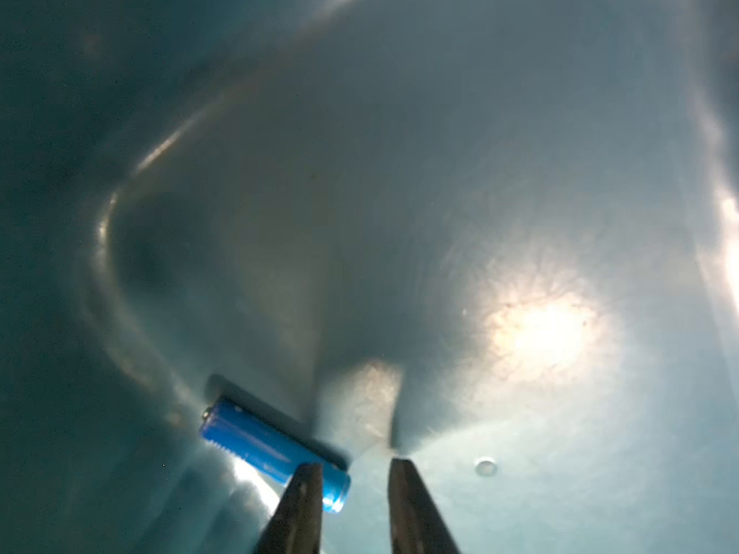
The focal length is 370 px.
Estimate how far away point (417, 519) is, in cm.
7.2
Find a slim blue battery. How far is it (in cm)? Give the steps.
Position in the image: (234, 430)
Opposite edges: (206, 413), (345, 496)
Size in the image = √((345 − 206)² + (496 − 413)²) = 162 px
Physical size ≈ 4.6 cm
Distance = focal length × physical size / size in the image = 370 × 4.6 / 162 = 10.5 cm
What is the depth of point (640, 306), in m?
0.078
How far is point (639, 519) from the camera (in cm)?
10.2
